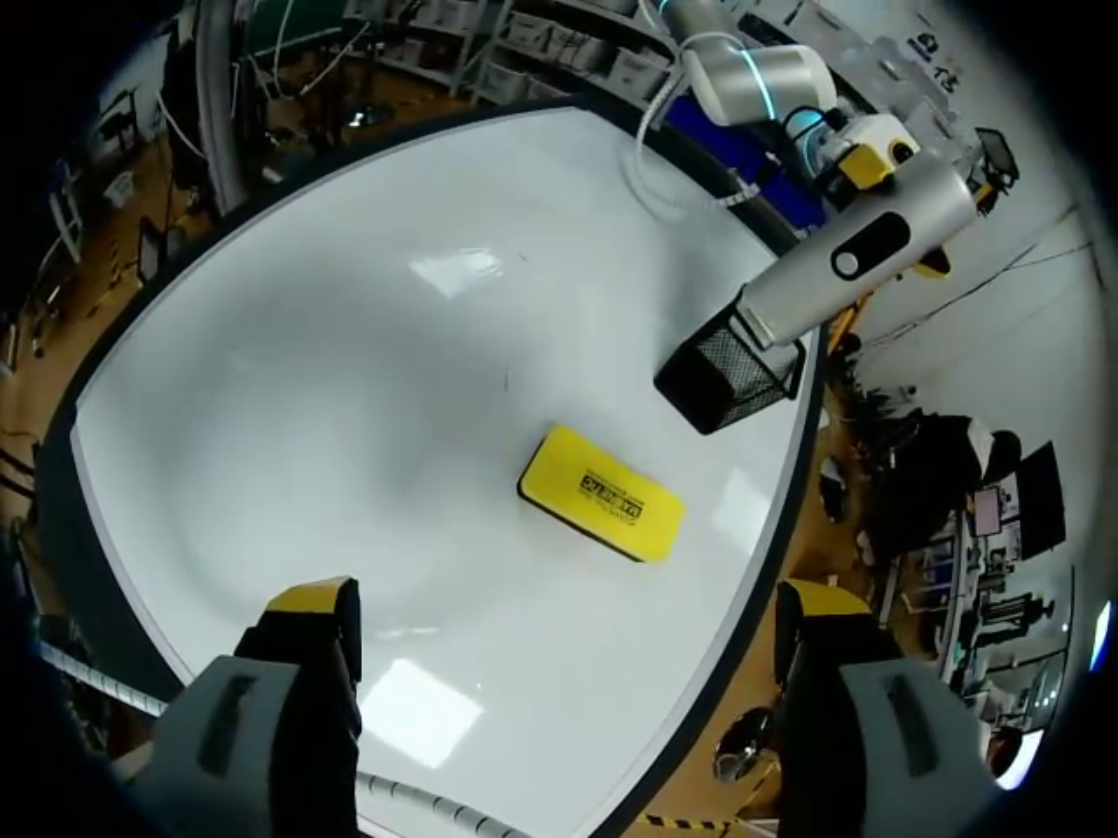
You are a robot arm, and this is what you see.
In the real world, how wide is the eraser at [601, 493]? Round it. 5 centimetres
